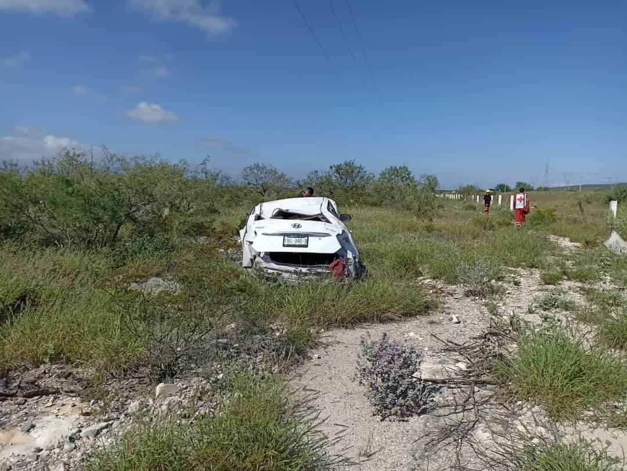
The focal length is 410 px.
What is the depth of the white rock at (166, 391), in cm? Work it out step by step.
Edge pixels: (155, 391), (180, 388)
Real size: about 19.5 cm
Size in pixels = sqrt((180 - 155)^2 + (391 - 388)^2) = 25 px
Depth = focal length * real size / size in pixels = 410 * 19.5 / 25 = 319.8 cm
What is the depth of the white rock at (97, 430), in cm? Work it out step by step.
Edge pixels: (82, 436), (111, 422)
Real size: about 20.8 cm
Size in pixels = sqrt((111 - 82)^2 + (436 - 422)^2) = 32 px
Depth = focal length * real size / size in pixels = 410 * 20.8 / 32 = 266.5 cm
